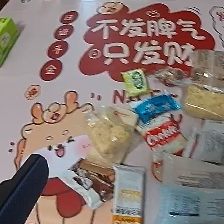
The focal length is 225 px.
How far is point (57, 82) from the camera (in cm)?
45.0
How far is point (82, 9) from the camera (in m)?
0.611
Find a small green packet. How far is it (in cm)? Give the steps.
Location: (136, 81)
Endpoints: (124, 86), (147, 80)
Apparent span = √((147 − 124)² + (86 − 80)²) = 24 px
Real span ≈ 4.5 cm
Depth = focal length × real span / apparent span = 225 × 4.5 / 24 = 42.2 cm
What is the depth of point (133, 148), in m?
0.367
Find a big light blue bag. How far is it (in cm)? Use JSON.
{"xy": [200, 211], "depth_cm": 27.4}
